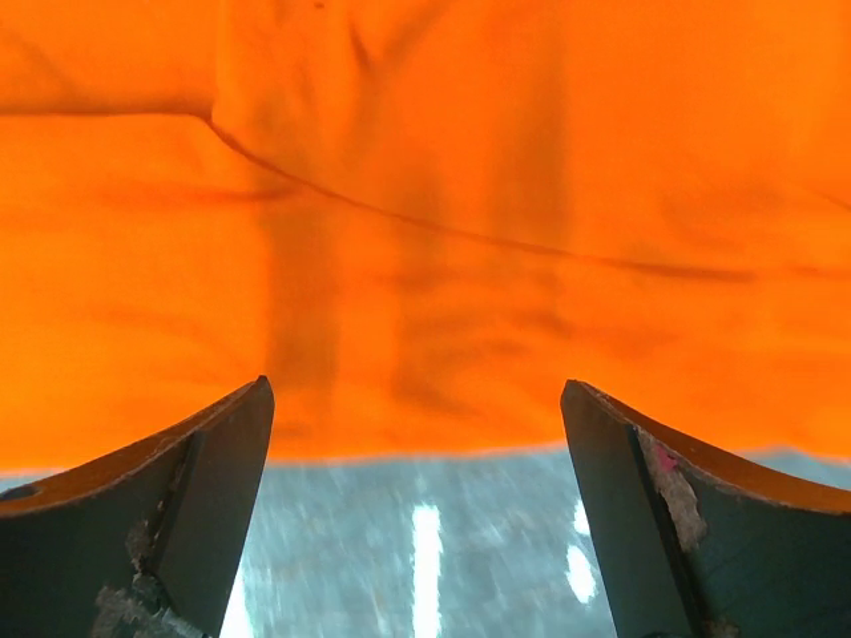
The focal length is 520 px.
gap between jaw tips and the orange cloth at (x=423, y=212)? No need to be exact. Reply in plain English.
Straight-line range from the fingertips to the orange cloth: 2 inches.
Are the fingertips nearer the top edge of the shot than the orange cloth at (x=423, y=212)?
No.
